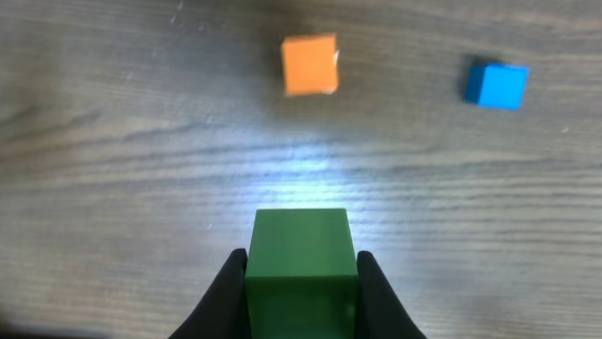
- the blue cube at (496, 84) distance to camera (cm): 22.2
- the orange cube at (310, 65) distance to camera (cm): 19.7
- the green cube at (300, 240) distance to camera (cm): 9.0
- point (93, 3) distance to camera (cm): 24.5
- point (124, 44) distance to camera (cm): 25.1
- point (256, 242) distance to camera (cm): 9.0
